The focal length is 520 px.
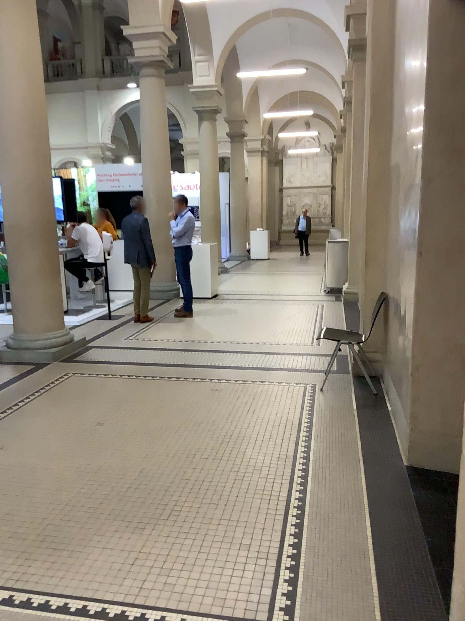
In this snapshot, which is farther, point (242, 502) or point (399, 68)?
point (399, 68)

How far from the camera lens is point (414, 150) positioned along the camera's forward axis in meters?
3.85

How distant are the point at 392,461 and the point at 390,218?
2064 mm

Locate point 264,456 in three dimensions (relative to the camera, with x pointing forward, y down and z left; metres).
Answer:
(3.24, 0.93, -0.19)

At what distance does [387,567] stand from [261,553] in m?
0.54

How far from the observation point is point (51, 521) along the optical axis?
259 cm

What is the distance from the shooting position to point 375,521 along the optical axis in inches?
99.3

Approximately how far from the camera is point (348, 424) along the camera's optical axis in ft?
12.1

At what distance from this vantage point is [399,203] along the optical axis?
4.10 m

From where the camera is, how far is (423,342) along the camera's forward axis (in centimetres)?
298

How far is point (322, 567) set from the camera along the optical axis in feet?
7.25

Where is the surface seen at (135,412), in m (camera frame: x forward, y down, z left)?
(4.00, 0.80, 0.76)

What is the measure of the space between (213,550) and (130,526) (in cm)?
46

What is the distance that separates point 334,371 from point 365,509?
92.9 inches

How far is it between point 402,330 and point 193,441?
1.85 meters

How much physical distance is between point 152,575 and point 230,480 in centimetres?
84

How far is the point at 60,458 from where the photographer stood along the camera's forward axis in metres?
3.26

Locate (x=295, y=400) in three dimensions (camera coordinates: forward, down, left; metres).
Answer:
(4.21, 0.75, -0.51)

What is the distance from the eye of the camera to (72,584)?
7.02ft
